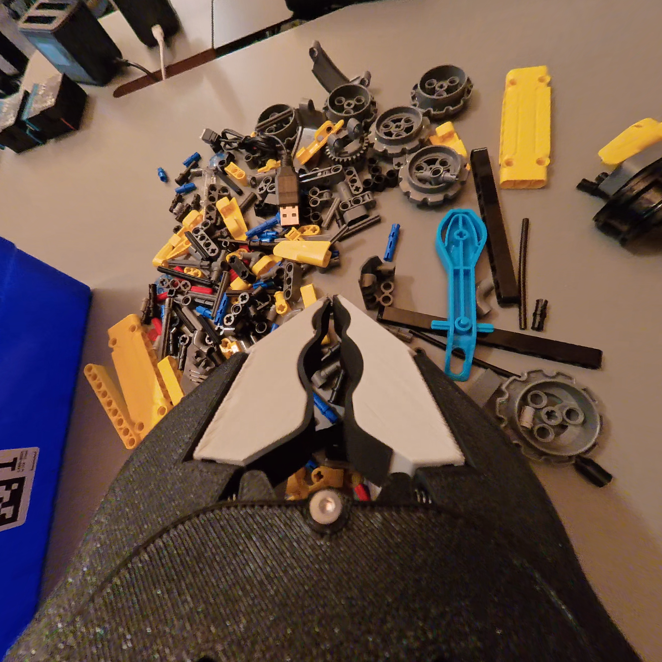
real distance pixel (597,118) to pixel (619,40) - 6.6 centimetres
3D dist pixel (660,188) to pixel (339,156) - 16.1 centimetres
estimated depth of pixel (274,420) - 7.3 centimetres
